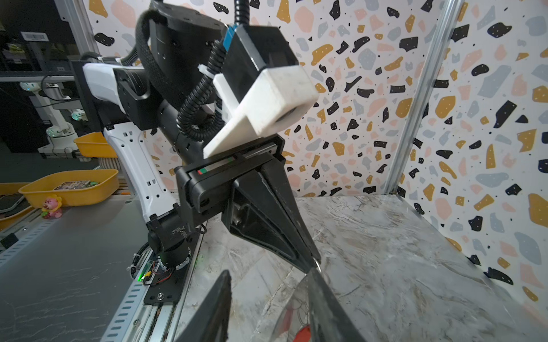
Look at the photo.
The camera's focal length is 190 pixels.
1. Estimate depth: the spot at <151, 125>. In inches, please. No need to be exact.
9 inches from the camera.
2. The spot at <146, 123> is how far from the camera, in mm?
215 millimetres from the camera.
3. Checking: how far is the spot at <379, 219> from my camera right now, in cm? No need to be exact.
I'd estimate 64 centimetres.
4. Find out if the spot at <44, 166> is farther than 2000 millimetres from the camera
No.
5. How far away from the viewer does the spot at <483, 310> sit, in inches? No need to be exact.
Estimated at 16 inches.
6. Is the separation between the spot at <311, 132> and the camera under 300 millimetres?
No.
